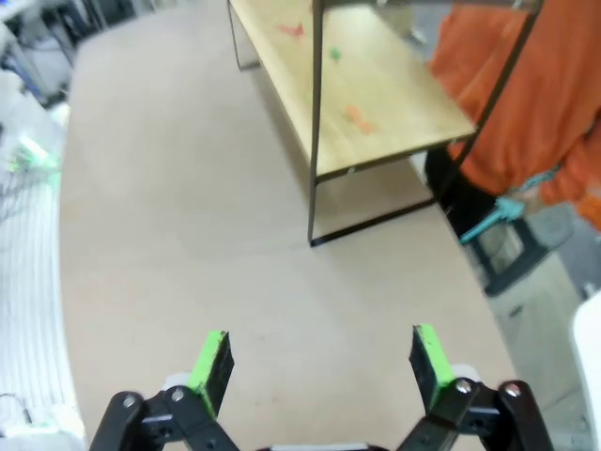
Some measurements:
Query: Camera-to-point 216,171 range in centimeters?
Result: 54.5
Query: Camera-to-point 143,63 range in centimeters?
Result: 72.9
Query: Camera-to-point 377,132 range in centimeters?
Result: 32.9
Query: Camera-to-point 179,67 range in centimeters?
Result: 69.1
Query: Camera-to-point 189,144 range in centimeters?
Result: 58.0
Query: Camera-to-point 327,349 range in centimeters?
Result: 40.4
